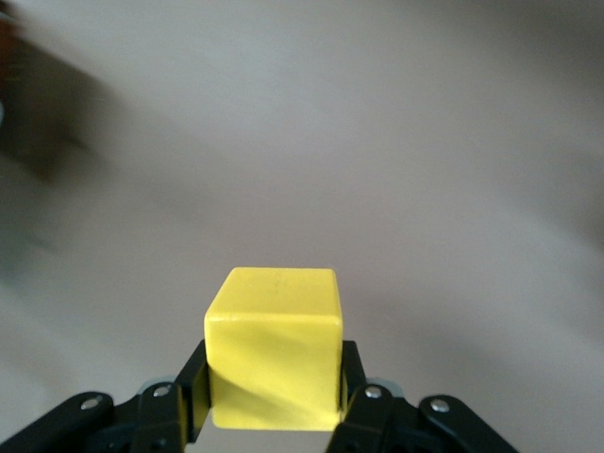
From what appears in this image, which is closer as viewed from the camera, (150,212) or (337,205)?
(337,205)

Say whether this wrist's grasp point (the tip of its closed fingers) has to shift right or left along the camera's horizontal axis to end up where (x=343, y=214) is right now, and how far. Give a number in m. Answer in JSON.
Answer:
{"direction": "right", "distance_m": 0.061}

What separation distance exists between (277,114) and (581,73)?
35.7 cm

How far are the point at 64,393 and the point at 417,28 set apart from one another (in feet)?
2.452

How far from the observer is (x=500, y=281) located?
17.98 inches

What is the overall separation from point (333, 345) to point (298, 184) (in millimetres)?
364

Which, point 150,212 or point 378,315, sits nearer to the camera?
point 378,315

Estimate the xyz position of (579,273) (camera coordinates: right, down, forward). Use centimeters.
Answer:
(33.6, 5.5, 44.0)

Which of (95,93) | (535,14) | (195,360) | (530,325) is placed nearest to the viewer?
(195,360)

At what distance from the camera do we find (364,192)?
0.470 meters

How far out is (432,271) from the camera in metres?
0.469

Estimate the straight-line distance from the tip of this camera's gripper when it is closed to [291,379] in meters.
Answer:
0.028

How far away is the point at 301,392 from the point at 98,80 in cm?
54.2

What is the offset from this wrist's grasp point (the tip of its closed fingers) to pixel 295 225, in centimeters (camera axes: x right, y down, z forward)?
(-0.1, -6.4, 32.6)

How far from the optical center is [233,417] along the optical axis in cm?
14.0

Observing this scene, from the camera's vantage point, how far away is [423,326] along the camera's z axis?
1.573ft

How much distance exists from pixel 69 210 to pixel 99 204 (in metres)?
0.053

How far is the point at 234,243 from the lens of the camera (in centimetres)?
50.8

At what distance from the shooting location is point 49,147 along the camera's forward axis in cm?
53.5

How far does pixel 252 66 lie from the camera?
1.549 feet

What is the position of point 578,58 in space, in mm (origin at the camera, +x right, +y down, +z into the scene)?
(312, -193, 411)

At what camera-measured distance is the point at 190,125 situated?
49.6cm

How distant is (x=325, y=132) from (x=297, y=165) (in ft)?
0.180

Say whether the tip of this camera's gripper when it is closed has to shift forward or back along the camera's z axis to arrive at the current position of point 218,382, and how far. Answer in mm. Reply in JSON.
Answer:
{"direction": "back", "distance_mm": 27}

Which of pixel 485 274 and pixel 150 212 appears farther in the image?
pixel 150 212

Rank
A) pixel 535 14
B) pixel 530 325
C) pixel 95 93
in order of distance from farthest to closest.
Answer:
pixel 95 93 > pixel 530 325 > pixel 535 14

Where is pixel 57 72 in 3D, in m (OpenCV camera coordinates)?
(-0.354, -0.223, 0.517)
